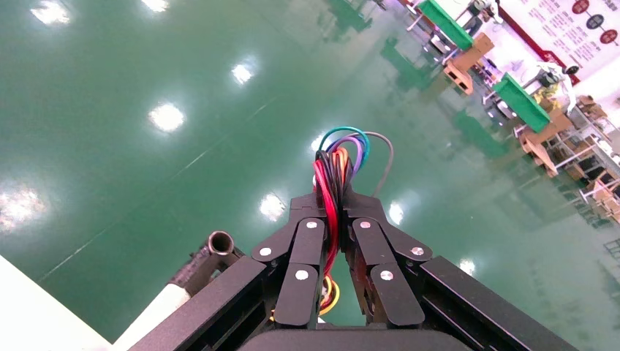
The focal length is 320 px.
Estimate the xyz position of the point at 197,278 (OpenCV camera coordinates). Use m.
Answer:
(-0.114, 0.099, 0.316)

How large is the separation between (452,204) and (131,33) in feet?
8.215

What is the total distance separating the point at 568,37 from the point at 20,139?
23.237 feet

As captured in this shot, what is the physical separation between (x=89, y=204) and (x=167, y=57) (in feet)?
3.198

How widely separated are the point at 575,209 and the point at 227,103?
4.805 meters

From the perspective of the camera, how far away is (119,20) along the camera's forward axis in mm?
1690

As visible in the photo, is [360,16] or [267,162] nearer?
[267,162]

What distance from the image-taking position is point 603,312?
3.051 m

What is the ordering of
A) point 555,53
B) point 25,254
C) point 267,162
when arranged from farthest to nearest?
point 555,53 > point 267,162 > point 25,254

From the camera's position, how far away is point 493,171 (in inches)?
134.41

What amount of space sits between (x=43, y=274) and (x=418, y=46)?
452.1cm

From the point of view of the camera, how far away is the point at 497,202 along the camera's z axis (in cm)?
308.3

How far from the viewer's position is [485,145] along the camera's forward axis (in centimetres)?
369.2

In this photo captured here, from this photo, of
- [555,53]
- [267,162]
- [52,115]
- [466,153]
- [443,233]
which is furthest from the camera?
[555,53]

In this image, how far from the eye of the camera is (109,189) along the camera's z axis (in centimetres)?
119.7

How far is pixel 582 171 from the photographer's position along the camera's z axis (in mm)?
5006

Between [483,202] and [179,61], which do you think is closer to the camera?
[179,61]

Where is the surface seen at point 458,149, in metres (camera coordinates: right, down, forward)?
(1.479, -0.299, 3.223)

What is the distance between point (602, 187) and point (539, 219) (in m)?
2.615

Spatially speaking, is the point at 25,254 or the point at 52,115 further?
the point at 52,115

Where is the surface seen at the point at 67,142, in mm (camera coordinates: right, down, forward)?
(-939, -141, 1212)

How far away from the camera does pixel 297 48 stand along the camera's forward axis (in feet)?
8.362

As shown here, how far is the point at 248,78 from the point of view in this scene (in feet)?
6.634
